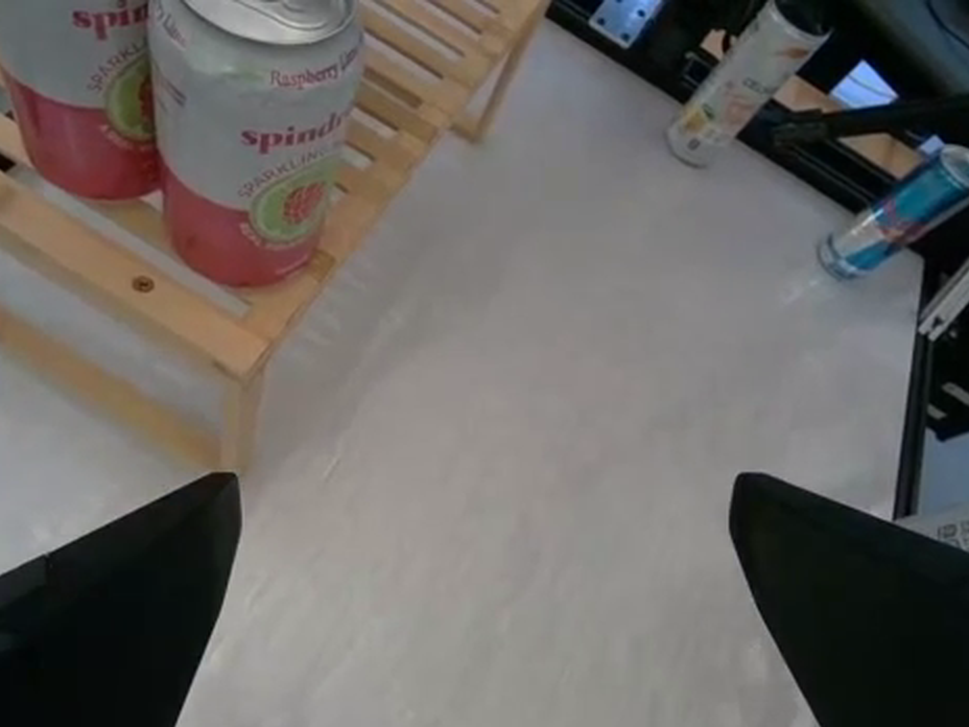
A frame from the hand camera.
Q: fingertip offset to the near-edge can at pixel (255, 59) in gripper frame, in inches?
left by 2.2 in, up by 3.0 in, forward by 4.4 in
